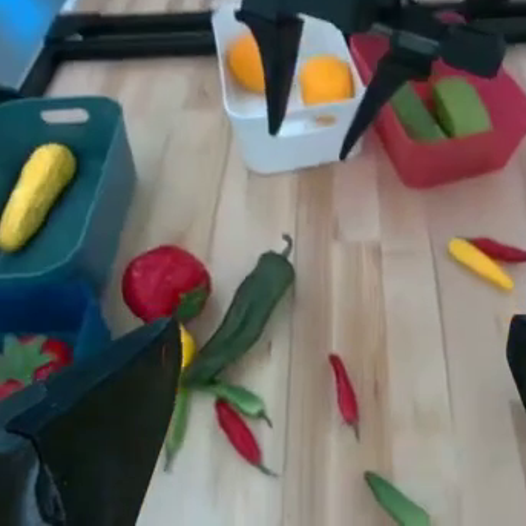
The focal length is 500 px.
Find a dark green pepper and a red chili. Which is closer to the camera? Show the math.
Dark green pepper: pixel (269, 281), depth ≈ 40.2 cm
Red chili: pixel (238, 433), depth ≈ 35.4 cm
Compare the depths: 35.4 < 40.2
Closer: red chili
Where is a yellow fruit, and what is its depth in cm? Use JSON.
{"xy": [46, 174], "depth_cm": 48.3}
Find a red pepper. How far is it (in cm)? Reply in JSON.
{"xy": [503, 252], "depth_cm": 42.7}
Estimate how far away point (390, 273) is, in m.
0.43
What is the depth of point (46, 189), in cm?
48.1
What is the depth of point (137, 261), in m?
0.39
